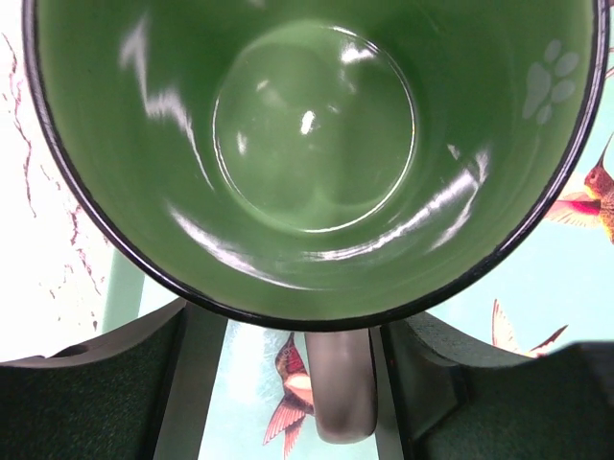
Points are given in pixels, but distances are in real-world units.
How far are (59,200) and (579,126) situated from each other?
20.6 cm

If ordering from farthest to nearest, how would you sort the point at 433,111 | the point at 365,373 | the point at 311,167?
the point at 311,167, the point at 433,111, the point at 365,373

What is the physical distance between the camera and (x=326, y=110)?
155 millimetres

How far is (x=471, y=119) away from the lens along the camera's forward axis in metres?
0.10

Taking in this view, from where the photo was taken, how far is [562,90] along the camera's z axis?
7.0cm

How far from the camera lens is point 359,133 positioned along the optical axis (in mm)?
156

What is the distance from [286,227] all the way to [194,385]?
7.3cm

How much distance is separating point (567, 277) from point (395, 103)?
12.2 centimetres

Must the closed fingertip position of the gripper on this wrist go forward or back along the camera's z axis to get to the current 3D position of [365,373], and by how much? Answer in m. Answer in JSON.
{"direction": "back", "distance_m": 0.046}

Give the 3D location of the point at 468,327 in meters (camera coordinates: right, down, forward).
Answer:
(0.078, 0.045, 0.184)

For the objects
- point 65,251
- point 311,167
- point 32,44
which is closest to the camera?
point 32,44

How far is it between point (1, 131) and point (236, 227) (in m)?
0.14

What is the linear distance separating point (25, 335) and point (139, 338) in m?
0.16

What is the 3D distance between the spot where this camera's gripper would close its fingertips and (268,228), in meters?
0.02

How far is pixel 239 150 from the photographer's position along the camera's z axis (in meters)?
0.16

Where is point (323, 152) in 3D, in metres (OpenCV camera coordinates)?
(0.006, -0.035, 0.159)

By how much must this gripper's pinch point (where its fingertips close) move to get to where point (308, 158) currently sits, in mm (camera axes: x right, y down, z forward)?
(6, -51, 10)

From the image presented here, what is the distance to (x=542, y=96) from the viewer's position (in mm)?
75

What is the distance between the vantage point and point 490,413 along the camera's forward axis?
50mm

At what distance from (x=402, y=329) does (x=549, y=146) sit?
0.05 metres

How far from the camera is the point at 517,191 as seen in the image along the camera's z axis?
0.246ft

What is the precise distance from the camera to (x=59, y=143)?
0.07 metres

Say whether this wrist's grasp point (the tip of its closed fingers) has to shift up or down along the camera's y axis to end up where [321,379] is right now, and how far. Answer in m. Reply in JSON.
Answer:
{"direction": "down", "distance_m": 0.021}

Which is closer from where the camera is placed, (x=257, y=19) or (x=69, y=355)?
(x=69, y=355)

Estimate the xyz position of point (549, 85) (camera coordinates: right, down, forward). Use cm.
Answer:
(4.7, -2.9, 7.3)

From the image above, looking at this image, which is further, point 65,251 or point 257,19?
point 65,251

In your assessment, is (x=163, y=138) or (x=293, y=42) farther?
(x=293, y=42)
